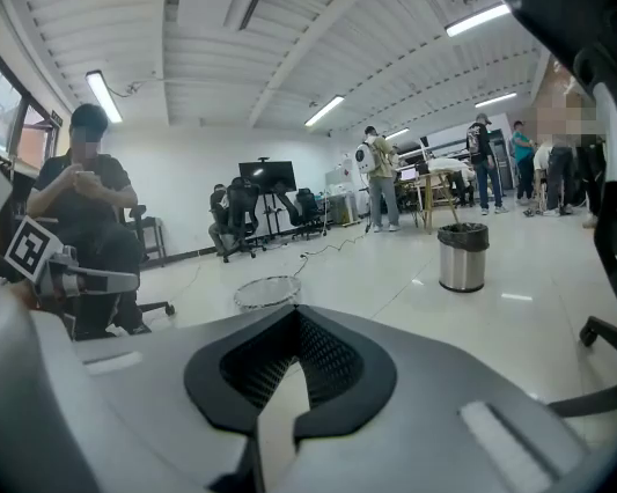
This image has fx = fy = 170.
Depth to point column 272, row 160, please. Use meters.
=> That's 3.833 m.
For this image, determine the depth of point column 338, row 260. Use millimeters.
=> It's 1627 mm away.
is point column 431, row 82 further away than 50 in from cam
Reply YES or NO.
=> YES
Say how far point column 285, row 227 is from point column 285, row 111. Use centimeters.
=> Estimated: 273.7 cm.
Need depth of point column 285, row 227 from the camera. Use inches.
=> Roughly 156.8 in.
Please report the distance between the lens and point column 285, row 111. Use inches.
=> Approximately 129.5 in.
